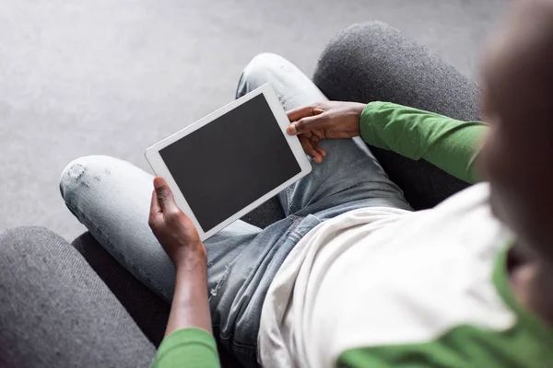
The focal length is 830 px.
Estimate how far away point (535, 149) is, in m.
0.875
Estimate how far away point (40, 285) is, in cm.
123.2
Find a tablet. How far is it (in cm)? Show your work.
Pixel: (229, 161)
Edges: (174, 194), (288, 122)
Size in pixels = √((288 - 174)² + (194 - 122)²) = 135 px
Real size ≈ 23.7 cm
Distance = focal length · real size / size in pixels = 830 · 23.7 / 135 = 145.7 cm
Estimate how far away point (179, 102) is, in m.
2.070
